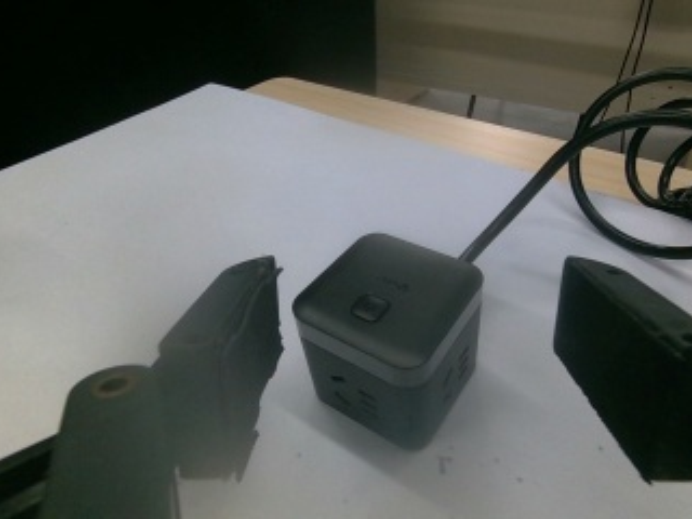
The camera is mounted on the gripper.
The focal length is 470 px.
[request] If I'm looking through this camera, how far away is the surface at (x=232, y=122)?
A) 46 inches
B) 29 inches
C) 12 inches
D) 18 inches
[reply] D)
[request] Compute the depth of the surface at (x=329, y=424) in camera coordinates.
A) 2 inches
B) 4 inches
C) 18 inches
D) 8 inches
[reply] D)
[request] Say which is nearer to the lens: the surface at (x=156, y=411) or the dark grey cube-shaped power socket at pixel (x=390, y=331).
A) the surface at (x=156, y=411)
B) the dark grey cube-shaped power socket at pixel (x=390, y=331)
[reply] A)
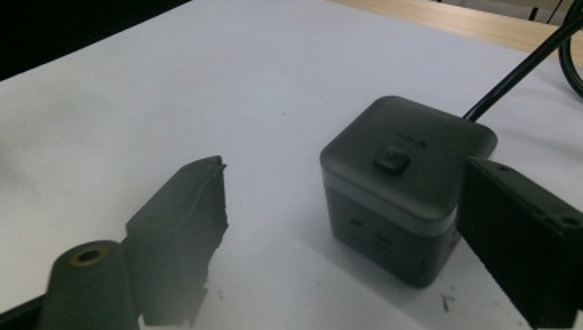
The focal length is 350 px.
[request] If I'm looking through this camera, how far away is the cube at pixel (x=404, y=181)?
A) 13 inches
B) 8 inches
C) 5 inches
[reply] C)
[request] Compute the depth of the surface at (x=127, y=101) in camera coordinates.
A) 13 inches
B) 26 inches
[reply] A)
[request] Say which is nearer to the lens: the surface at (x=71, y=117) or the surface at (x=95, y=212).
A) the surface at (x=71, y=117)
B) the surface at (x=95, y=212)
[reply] B)
